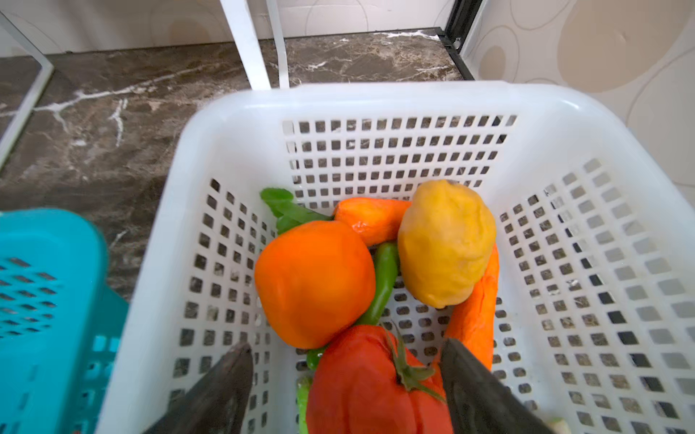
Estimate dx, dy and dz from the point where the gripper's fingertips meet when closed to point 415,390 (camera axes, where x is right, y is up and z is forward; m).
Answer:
(0.033, -0.026, 0.019)

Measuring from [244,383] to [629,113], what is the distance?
373 millimetres

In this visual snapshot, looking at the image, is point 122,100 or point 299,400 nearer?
point 299,400

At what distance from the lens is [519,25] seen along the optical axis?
0.325 m

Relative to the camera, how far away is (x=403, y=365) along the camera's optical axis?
12.1cm

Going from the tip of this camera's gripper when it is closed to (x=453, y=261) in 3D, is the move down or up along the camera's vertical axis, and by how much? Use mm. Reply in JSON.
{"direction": "up", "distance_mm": 24}

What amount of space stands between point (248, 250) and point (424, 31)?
0.411 meters

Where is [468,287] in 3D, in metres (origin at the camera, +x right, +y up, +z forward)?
(0.079, -0.044, 0.157)

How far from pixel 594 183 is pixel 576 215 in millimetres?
22

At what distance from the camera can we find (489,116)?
6.59 inches

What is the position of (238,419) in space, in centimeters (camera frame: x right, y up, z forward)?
(-3.7, -6.6, 8.3)

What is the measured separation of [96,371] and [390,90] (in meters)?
0.201

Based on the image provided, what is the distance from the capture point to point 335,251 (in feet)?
0.453

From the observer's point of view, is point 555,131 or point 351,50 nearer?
point 555,131

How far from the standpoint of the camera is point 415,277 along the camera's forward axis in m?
0.161

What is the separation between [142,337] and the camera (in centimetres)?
8.9

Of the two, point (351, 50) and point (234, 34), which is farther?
point (351, 50)

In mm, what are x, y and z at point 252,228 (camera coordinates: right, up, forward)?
(-66, -9, 169)

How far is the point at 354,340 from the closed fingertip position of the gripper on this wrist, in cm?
3.7

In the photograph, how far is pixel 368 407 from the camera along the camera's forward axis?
0.105 meters

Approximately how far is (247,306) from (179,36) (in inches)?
16.01

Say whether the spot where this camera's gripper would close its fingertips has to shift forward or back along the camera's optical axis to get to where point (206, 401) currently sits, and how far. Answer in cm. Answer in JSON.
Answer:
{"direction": "back", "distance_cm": 2.9}

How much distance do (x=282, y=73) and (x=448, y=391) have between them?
0.347m

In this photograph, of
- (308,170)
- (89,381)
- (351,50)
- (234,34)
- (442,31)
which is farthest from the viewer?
(442,31)

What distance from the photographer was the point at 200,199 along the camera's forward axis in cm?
12.2

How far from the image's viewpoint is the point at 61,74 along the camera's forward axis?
0.298m

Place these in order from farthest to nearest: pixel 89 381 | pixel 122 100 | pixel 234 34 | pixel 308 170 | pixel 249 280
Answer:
pixel 122 100
pixel 308 170
pixel 249 280
pixel 234 34
pixel 89 381
